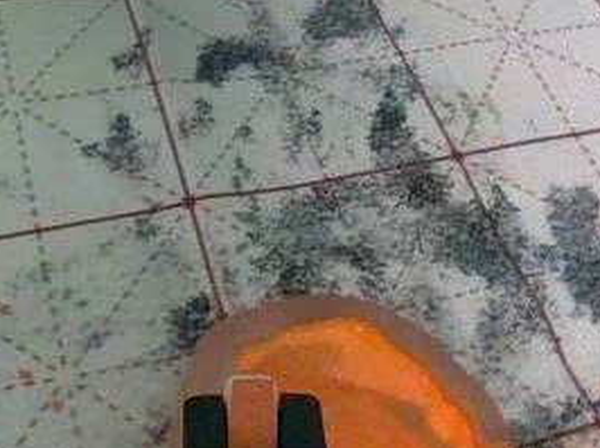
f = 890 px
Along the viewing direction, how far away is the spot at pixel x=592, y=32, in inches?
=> 14.5 in
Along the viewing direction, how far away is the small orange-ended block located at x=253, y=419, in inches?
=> 6.2 in
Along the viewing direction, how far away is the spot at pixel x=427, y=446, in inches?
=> 9.7 in
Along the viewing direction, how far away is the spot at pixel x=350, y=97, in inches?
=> 12.9 in
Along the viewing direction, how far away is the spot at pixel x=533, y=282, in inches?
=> 11.7 in
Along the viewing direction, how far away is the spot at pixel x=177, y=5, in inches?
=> 13.2 in
